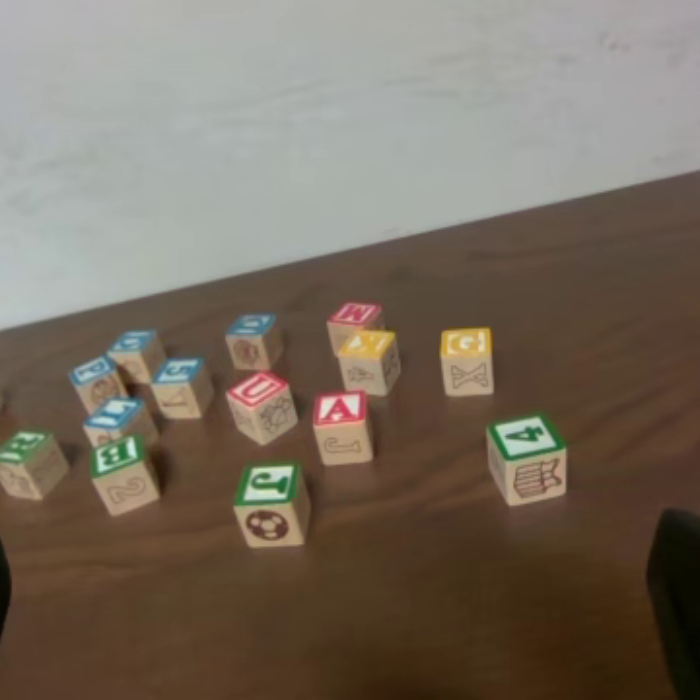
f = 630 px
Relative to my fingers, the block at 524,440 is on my right.
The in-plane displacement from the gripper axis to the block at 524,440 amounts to 3.9 inches right and 3.8 inches down.
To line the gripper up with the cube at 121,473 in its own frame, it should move 4.4 inches left and 5.5 inches down.
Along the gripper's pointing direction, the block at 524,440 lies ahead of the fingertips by 7.4 inches.
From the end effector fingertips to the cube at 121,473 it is 11.1 inches.
